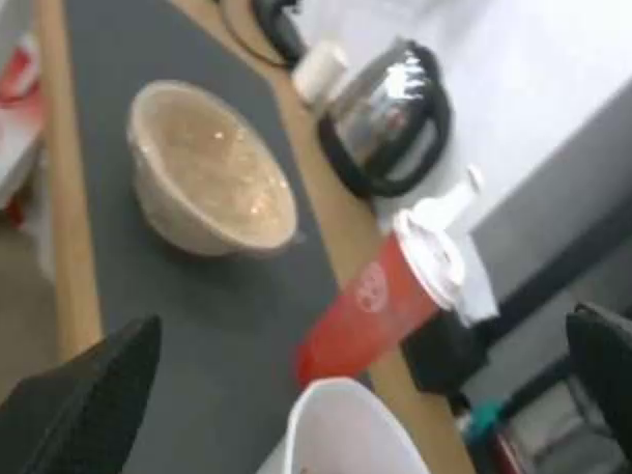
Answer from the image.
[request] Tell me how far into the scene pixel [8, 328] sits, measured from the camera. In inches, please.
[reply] 46.8 inches
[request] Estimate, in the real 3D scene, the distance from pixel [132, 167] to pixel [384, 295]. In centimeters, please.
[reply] 27.3 centimeters
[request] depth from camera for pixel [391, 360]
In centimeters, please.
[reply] 78.6 centimeters
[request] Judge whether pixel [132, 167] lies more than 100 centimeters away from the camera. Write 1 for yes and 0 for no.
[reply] 0
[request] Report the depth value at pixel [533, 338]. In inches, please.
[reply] 49.0 inches
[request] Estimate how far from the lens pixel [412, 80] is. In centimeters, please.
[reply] 93.4 centimeters
